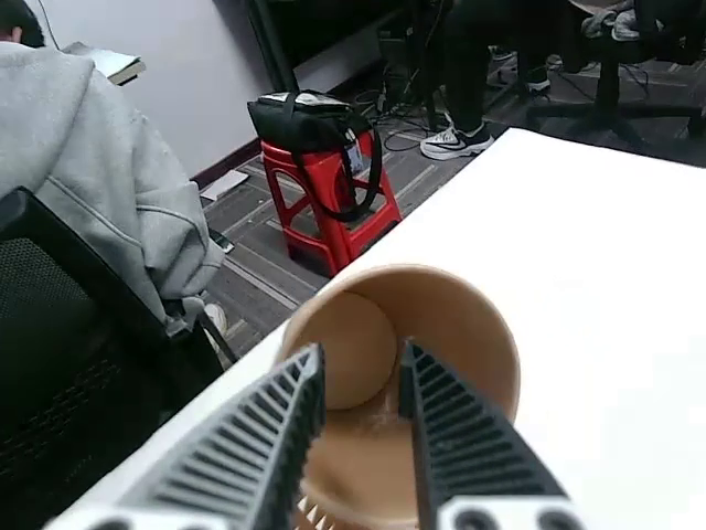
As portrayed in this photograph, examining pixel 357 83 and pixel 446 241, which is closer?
pixel 446 241

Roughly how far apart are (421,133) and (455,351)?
2.112 meters

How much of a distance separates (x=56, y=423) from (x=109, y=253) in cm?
25.0

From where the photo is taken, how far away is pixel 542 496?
80 millimetres

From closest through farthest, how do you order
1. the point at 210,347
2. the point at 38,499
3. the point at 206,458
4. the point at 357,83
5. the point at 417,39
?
the point at 206,458, the point at 38,499, the point at 210,347, the point at 417,39, the point at 357,83

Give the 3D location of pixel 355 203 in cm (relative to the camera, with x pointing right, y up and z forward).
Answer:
(0.6, 19.9, 157.4)

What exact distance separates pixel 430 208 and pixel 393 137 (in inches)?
69.06

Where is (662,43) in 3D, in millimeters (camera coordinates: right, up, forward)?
(816, 589, 1316)

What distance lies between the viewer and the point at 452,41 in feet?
5.766

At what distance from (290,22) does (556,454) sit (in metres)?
2.131

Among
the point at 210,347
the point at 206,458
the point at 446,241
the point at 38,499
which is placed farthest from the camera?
the point at 210,347

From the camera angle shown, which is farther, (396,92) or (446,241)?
(396,92)

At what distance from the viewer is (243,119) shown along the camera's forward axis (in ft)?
7.622

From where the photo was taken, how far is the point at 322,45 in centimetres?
223.1

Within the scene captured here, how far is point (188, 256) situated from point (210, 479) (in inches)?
26.65

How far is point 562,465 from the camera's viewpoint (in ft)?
1.085

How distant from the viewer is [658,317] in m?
0.389

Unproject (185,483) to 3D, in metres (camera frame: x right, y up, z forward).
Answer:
(-0.028, -0.036, 0.083)

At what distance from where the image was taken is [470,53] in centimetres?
175.6

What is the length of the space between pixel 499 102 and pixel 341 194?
1.052 meters

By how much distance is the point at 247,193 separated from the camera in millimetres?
2110

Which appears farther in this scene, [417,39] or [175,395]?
[417,39]

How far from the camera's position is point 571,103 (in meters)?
1.947
